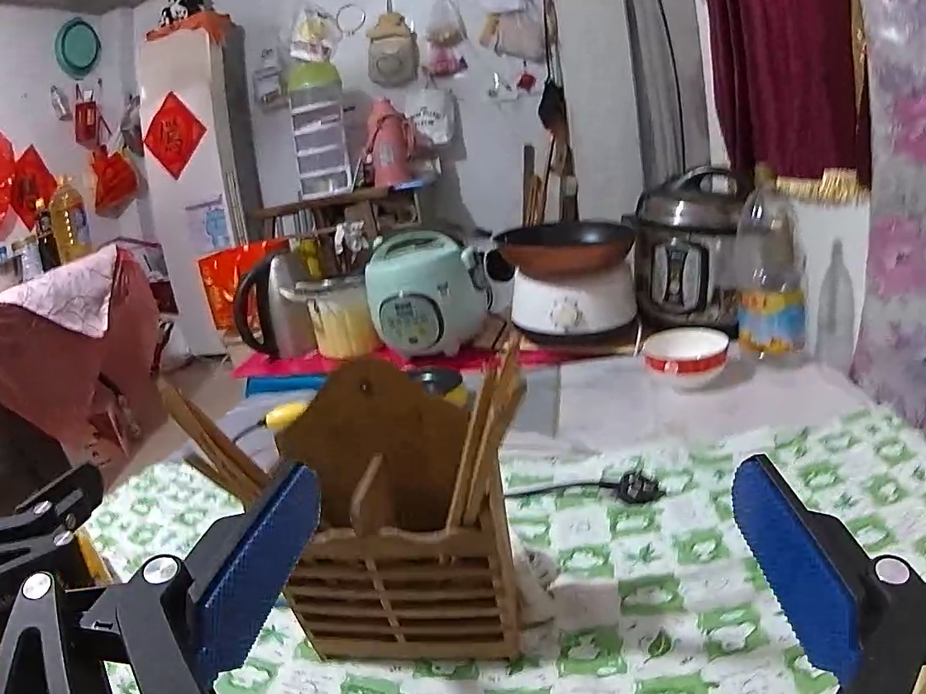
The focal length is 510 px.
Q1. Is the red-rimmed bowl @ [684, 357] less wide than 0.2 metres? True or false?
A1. true

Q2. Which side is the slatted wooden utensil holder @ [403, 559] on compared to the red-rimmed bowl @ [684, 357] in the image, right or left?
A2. left

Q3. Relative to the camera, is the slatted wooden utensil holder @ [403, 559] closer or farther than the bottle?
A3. closer

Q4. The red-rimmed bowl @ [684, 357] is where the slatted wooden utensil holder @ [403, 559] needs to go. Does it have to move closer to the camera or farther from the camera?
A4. farther

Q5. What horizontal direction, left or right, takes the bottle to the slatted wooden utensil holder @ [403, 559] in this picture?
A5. left

